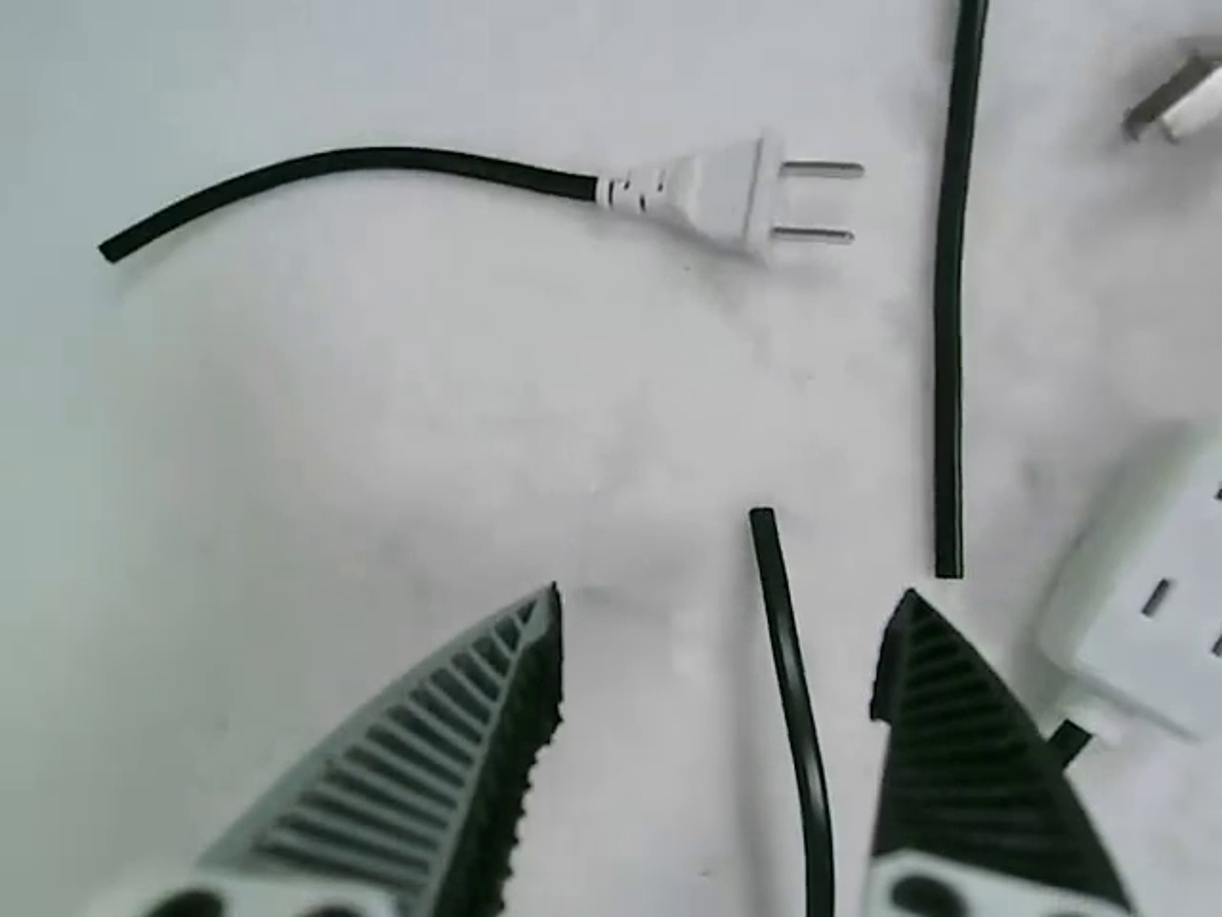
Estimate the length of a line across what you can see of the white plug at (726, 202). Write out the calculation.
Real size ≈ 2.0 cm
Edge pixels: (717, 244), (741, 142)
Size in the image = √((741 − 717)² + (244 − 142)²) = 105 px
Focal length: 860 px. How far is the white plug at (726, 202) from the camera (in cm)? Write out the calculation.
Depth = focal length × real size / size in the image = 860 × 2.0 / 105 = 16.4 cm
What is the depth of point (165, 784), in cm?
21.5
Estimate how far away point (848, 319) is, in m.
0.17
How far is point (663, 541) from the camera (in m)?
0.18
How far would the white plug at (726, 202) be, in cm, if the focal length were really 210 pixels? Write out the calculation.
Depth = focal length × real size / size in the image = 210 × 2.0 / 105 = 4.0 cm
